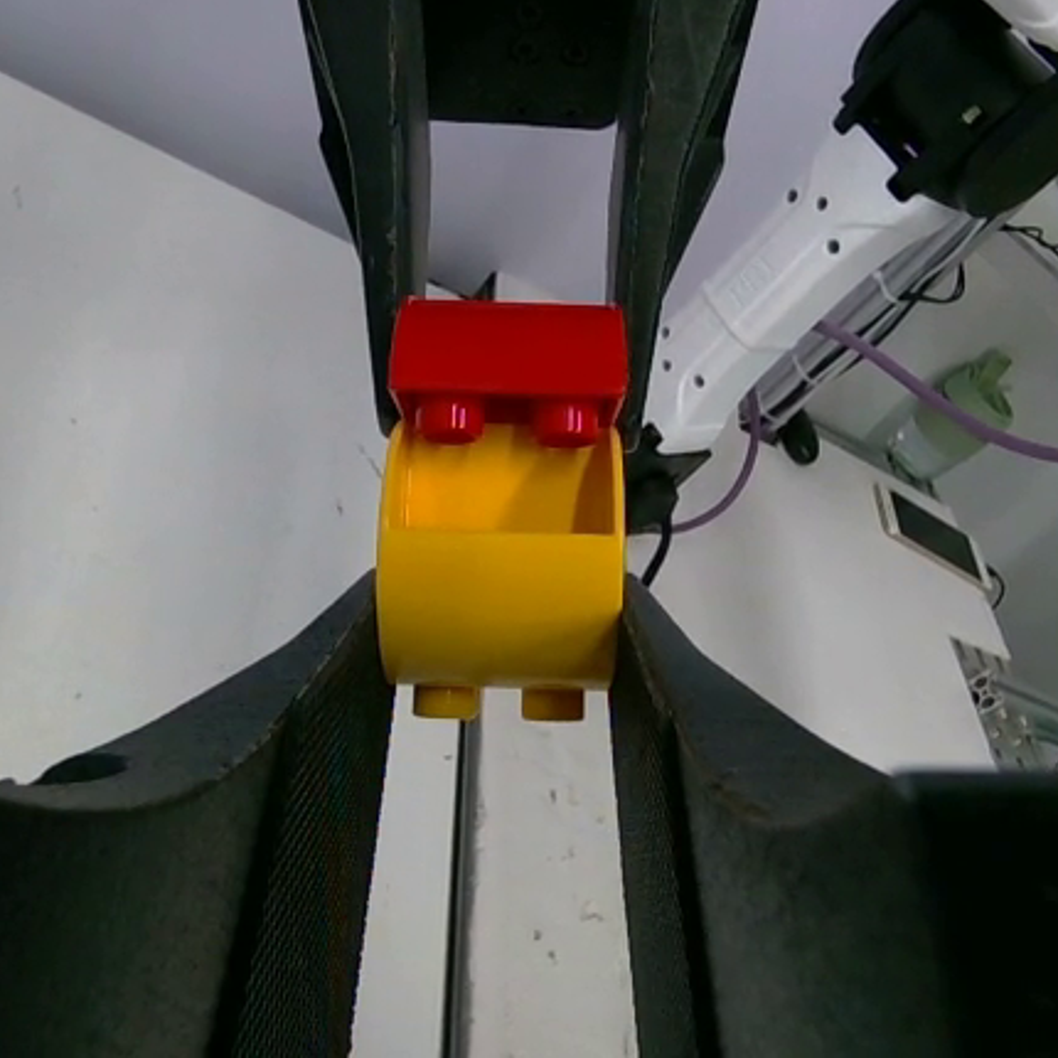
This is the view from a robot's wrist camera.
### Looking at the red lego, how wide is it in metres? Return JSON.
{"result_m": 0.016}

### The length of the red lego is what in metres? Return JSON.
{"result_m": 0.031}

